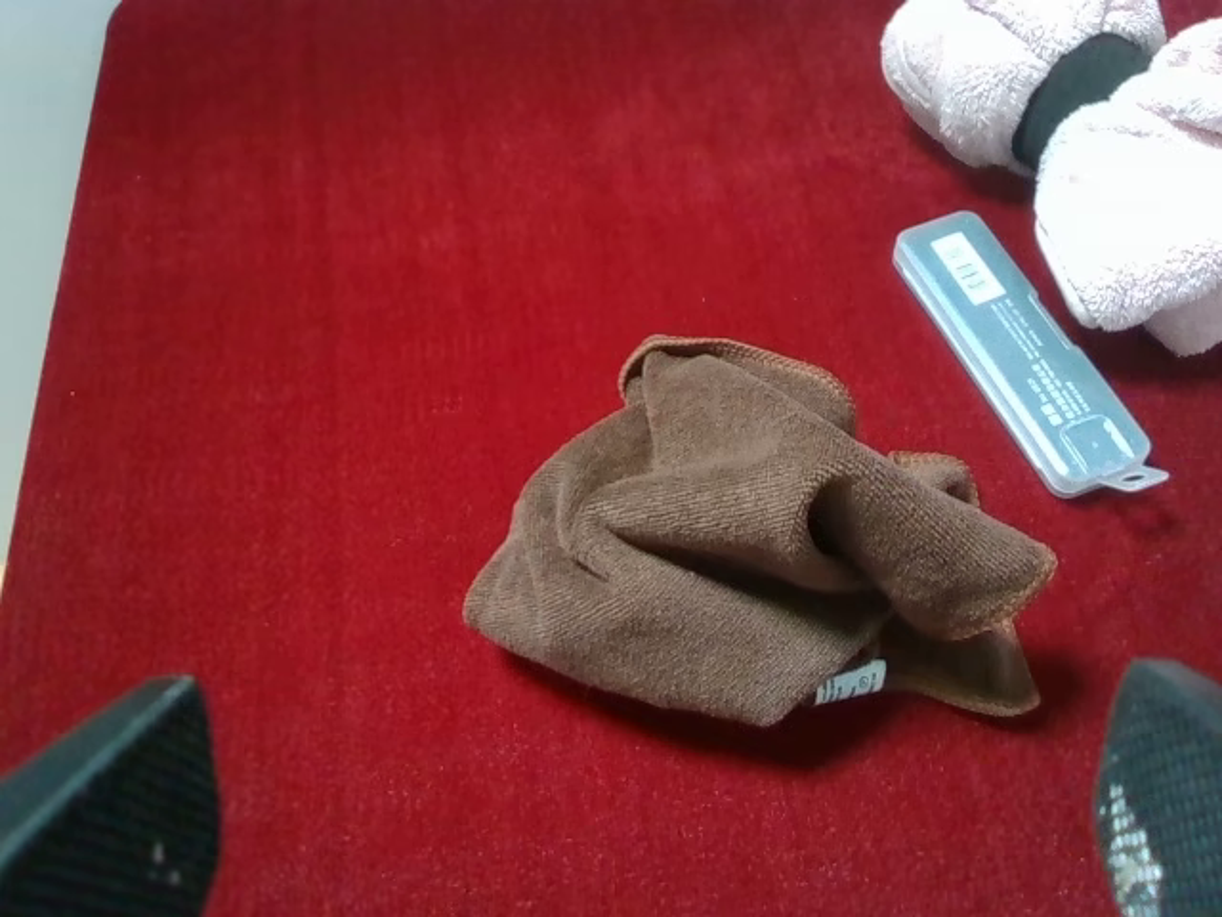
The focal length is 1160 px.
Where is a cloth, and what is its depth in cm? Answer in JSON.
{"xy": [755, 554], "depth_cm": 31.0}
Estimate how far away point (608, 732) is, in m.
0.37
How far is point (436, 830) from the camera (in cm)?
35.9
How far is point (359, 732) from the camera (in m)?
0.38
